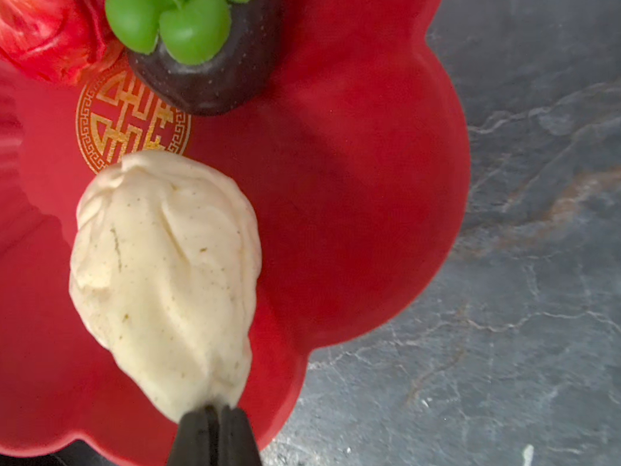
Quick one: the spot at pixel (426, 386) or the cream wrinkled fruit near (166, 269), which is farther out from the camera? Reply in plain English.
The spot at pixel (426, 386) lies farther out.
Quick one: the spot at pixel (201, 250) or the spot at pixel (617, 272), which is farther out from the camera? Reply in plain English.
The spot at pixel (617, 272) lies farther out.
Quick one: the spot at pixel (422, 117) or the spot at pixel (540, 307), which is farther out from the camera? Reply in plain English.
The spot at pixel (540, 307) lies farther out.
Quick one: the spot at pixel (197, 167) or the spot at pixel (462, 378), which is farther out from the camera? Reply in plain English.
The spot at pixel (462, 378) lies farther out.
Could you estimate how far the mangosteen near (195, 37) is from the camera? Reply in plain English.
Around 10.7 centimetres.
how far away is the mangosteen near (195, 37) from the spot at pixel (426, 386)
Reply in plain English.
About 14.8 centimetres.
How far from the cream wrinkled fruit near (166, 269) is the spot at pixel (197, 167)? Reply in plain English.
The distance is about 3.5 centimetres.
